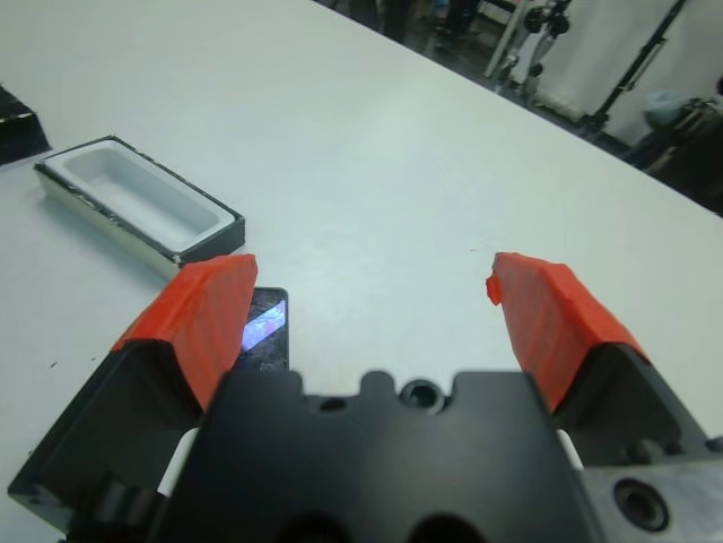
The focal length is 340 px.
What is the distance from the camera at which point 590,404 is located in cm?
7.6

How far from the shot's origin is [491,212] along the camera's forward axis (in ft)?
1.051

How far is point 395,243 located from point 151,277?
0.155 meters

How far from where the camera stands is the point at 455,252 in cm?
26.4

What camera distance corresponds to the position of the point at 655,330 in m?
0.274

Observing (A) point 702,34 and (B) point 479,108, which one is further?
(A) point 702,34

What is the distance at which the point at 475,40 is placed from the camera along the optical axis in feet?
10.271

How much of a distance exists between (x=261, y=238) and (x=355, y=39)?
0.500m

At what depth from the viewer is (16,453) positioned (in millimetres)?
115

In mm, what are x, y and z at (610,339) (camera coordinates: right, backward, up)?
(51, -71, -10)

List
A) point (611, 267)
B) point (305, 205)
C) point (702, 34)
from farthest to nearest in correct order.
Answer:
1. point (702, 34)
2. point (611, 267)
3. point (305, 205)

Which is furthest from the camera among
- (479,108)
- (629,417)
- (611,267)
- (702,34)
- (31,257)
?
(702,34)

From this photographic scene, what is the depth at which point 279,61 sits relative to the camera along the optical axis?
0.402m

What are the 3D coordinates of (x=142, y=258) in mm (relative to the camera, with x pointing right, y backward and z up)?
(-121, -178, 18)

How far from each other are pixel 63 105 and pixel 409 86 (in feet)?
1.282

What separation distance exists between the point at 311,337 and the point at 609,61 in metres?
3.578

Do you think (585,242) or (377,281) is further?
(585,242)

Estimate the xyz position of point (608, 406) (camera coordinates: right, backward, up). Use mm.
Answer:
(50, -71, -24)

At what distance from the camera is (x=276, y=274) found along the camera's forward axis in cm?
20.0

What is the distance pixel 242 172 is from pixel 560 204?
33.2cm

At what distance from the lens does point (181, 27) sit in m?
0.392

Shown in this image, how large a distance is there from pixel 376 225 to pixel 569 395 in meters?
0.198
